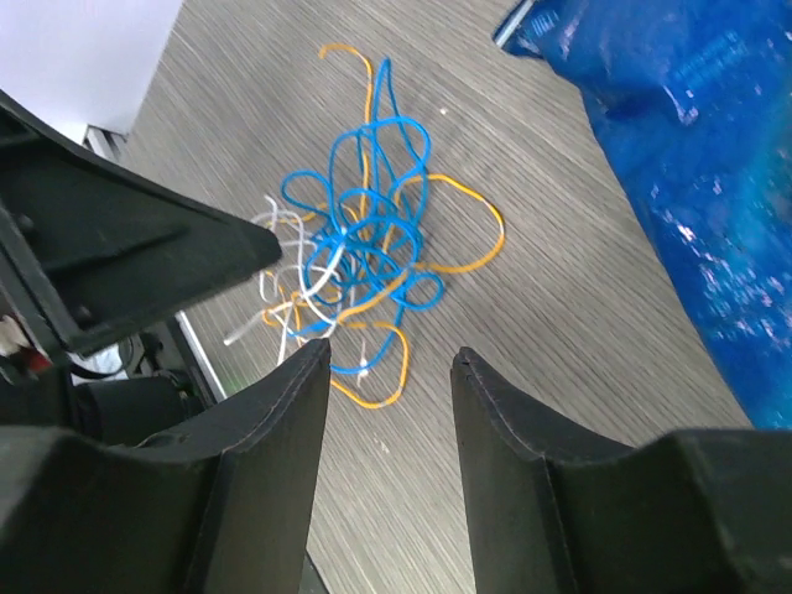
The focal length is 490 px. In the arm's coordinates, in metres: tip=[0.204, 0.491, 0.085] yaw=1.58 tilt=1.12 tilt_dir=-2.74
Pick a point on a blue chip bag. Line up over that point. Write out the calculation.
Blue chip bag: pixel (683, 81)
Going straight down, the gripper lands at: (487, 354)
Offset right in the picture ~ 0.081 m
Offset up in the picture ~ 0.072 m
Picture right, in the arm's axes = (cos(yaw), sin(yaw)) = (cos(1.58), sin(1.58)) = (-0.009, 1.000)
Picture up, in the arm's axes = (-sin(yaw), cos(yaw)) = (-1.000, -0.009)
Move = offset right * picture right + offset up * picture up = 0.081 * (-0.009, 1.000) + 0.072 * (-1.000, -0.009) = (-0.073, 0.080) m
Goal = tip + move = (0.204, 0.491) + (-0.073, 0.080) = (0.131, 0.571) m
Distance to move = sqrt((-0.073)**2 + 0.080**2) = 0.108 m
Lined up already (within 0.02 m)? 0.108 >= 0.02, so no
